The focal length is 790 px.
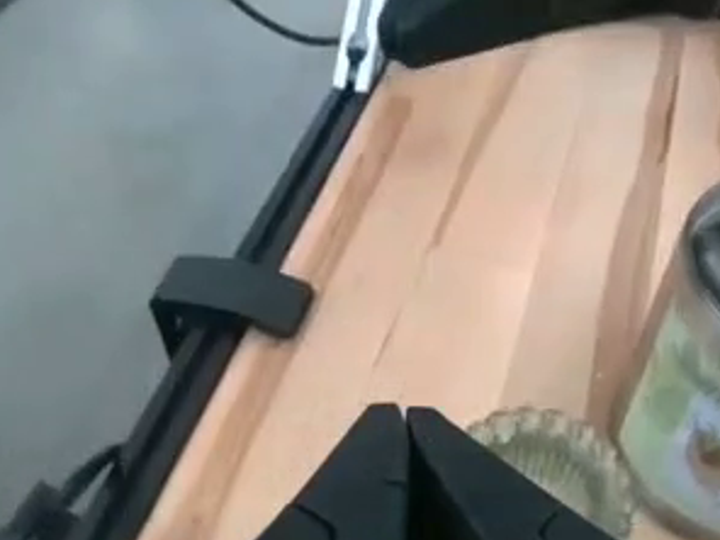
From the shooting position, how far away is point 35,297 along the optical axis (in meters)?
1.482

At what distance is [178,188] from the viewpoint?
168.1cm

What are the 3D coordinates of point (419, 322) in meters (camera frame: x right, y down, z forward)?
(0.023, 0.020, 0.306)

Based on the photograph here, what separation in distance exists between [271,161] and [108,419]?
0.689 metres

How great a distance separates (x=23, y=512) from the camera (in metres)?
0.217

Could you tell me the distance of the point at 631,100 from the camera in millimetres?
392

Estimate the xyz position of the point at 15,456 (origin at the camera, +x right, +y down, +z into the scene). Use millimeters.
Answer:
(-557, 301, 1247)

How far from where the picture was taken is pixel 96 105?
6.275 feet

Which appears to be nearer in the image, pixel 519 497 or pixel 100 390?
pixel 519 497

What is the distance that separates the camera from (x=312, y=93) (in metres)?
1.889

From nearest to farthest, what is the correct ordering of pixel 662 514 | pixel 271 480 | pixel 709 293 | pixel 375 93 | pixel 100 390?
pixel 709 293 → pixel 662 514 → pixel 271 480 → pixel 375 93 → pixel 100 390

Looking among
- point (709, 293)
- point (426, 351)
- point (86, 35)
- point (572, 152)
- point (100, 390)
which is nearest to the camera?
point (709, 293)

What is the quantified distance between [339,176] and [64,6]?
2.186 m

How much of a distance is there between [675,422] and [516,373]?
0.257 feet

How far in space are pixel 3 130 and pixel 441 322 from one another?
5.988ft

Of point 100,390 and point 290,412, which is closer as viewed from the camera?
point 290,412

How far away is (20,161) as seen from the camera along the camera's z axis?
1778mm

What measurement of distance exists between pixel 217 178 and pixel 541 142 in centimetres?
138.8

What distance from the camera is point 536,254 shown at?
327mm

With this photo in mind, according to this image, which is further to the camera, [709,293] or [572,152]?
[572,152]

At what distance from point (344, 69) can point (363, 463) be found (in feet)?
1.147

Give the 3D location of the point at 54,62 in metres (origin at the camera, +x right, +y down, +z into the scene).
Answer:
(-0.797, -0.541, 2.054)

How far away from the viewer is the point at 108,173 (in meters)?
1.726
